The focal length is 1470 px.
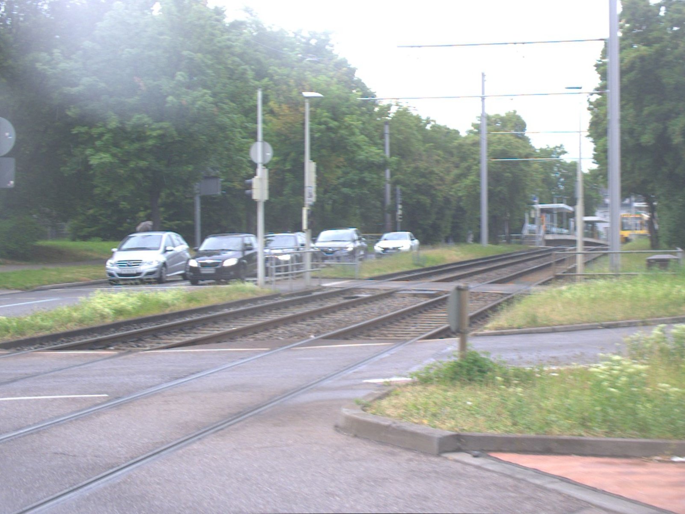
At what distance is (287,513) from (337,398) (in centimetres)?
552

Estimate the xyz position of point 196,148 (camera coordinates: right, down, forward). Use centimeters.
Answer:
(-565, -417, 5696)

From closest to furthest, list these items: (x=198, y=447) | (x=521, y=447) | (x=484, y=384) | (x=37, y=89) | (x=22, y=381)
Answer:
(x=521, y=447) → (x=198, y=447) → (x=484, y=384) → (x=22, y=381) → (x=37, y=89)

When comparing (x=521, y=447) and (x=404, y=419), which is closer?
(x=521, y=447)

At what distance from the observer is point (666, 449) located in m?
9.30

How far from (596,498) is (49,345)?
14464mm

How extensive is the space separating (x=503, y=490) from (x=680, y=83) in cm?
4429

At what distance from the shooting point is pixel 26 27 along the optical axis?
58653 mm

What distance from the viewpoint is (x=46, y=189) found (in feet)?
189

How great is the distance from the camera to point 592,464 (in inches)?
366

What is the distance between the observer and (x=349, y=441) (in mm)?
10604

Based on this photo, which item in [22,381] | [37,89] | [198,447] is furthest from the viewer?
[37,89]

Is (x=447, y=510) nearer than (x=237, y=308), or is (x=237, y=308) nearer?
(x=447, y=510)

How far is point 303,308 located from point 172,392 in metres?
18.0

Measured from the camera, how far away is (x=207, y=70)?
179ft

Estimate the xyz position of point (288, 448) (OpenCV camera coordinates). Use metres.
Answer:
(-0.39, 1.36, 10.55)

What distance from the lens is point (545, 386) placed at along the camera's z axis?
12636 mm

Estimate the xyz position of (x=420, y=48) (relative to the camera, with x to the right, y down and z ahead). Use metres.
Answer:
(2.45, -6.50, 45.93)

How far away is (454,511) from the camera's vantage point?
7.97m

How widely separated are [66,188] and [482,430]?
49.8 metres

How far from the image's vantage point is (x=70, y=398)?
14.2 m

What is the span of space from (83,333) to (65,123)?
35056 mm

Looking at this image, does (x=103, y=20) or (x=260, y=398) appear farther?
(x=103, y=20)
